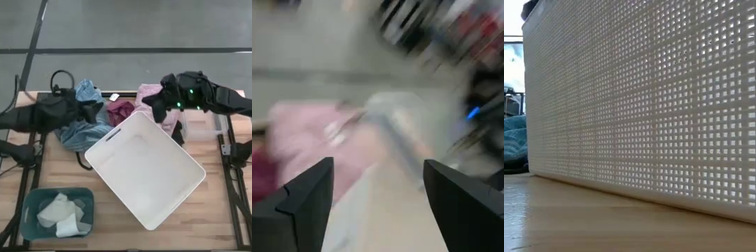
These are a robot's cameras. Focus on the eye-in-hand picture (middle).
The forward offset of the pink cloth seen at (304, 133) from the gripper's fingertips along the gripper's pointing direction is 14 in.
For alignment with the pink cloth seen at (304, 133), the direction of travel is left.
